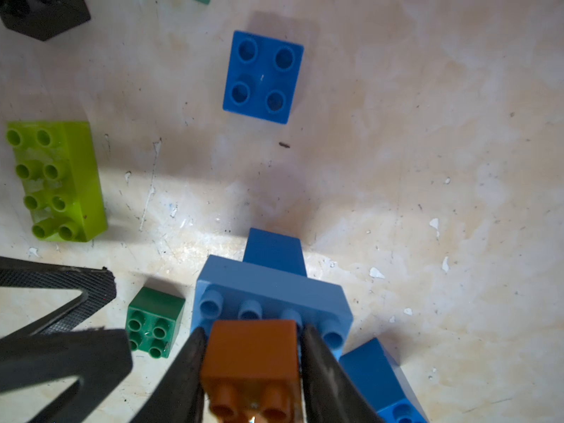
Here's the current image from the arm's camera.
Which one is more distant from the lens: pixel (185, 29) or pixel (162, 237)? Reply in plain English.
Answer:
Farther: pixel (162, 237)
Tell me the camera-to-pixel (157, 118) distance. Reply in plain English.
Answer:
The depth is 0.125m.
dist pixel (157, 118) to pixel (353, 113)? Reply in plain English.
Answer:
Roughly 0.108m in a straight line.
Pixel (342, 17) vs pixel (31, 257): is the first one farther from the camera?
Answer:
No.
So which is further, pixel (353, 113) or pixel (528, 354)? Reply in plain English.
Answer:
I think pixel (528, 354).
